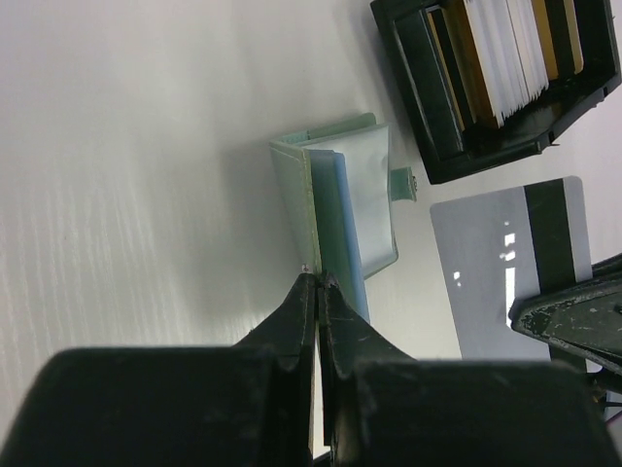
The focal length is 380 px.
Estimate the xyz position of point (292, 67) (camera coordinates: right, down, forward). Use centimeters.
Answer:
(-1.4, -9.8, 22.3)

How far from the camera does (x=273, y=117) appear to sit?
0.715 feet

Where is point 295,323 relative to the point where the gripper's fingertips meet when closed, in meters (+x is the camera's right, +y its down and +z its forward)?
(-0.006, 0.003, -0.056)

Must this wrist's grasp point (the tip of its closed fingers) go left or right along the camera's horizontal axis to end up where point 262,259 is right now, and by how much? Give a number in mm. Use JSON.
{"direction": "left", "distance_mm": 31}

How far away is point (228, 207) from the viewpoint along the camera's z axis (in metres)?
0.205

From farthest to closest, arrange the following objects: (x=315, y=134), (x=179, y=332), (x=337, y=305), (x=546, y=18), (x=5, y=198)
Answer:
(x=546, y=18), (x=315, y=134), (x=179, y=332), (x=5, y=198), (x=337, y=305)

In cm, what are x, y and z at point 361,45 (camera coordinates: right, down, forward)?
(3.0, -12.5, 25.1)

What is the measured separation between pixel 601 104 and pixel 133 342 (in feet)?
1.816

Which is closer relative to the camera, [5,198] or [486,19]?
[5,198]

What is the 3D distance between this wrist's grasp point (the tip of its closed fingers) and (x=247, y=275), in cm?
7.5

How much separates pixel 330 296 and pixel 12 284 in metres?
0.137

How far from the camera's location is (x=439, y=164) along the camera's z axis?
0.252m

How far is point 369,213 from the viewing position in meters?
0.239

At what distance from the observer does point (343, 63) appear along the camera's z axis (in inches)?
9.60

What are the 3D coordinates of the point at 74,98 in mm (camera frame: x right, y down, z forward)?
(-106, -59, 165)

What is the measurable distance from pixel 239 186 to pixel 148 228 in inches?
2.06

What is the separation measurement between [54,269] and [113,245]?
0.98 inches

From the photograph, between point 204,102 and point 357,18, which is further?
point 357,18

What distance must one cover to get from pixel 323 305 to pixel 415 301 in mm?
199

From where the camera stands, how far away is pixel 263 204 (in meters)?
0.217

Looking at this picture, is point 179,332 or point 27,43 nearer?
point 27,43

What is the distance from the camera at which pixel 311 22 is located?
229 millimetres

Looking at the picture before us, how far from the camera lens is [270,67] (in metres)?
0.216

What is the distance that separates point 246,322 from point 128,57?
146mm

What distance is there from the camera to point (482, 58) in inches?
9.89

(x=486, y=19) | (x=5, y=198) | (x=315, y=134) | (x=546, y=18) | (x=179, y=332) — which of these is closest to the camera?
(x=5, y=198)

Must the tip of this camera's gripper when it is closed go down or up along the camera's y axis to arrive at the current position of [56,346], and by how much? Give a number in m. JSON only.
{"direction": "down", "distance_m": 0.030}
